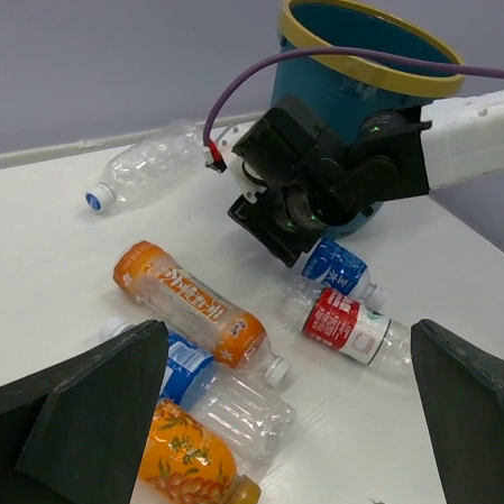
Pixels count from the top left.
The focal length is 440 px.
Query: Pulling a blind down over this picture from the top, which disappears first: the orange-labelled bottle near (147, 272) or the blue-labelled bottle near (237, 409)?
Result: the orange-labelled bottle
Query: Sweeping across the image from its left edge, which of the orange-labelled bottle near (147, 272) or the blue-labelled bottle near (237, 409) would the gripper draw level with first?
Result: the orange-labelled bottle
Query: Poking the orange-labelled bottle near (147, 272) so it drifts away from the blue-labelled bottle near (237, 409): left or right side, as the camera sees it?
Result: right
